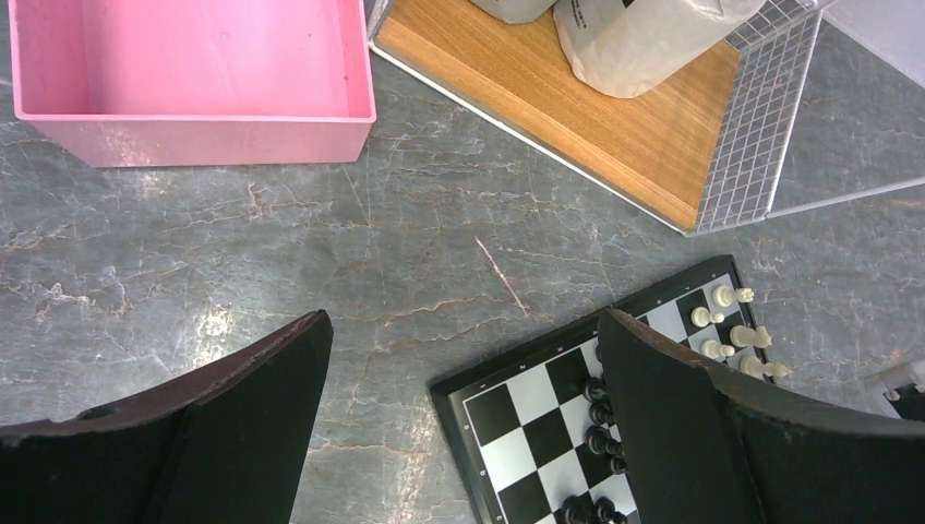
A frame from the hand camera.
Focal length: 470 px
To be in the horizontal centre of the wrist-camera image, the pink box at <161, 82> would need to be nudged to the right.
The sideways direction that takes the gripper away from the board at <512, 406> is left.
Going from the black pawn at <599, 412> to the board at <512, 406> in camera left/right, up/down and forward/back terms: 6 cm to the left, 1 cm up and 2 cm back.
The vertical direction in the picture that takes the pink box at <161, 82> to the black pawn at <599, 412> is down.
